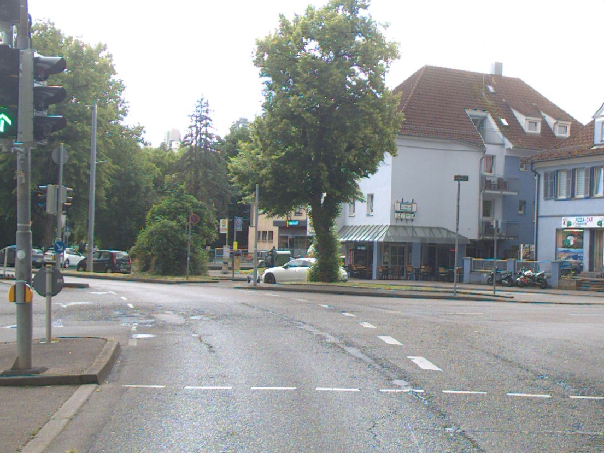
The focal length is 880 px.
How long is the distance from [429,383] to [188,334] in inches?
265

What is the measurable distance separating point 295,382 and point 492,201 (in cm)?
5097

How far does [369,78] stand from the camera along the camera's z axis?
35.2 metres

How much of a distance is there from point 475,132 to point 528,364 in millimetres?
47786

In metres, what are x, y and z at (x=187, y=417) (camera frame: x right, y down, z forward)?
(-1.01, 1.61, 7.90)

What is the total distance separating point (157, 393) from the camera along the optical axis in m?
9.21

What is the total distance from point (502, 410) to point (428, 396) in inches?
40.7

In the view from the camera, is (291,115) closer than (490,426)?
No

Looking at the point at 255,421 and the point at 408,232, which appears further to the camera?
the point at 408,232

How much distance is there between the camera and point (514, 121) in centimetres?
6119

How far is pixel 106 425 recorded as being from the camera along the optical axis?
293 inches

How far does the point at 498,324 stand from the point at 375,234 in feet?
124

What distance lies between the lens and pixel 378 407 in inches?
335

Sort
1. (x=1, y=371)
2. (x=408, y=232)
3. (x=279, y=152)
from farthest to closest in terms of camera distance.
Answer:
(x=408, y=232)
(x=279, y=152)
(x=1, y=371)

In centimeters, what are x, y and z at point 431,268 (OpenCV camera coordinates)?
(838, 257, 5672)

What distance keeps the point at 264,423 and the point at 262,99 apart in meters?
28.3

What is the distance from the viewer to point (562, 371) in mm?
11549

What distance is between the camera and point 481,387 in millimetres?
9820

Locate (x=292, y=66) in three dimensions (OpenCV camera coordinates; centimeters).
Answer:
(-36, -605, 3522)

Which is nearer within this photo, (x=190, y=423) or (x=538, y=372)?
(x=190, y=423)

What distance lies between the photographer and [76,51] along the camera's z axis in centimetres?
7148

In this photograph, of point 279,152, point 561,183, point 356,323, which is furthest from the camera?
point 561,183

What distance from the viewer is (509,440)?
7.04 metres
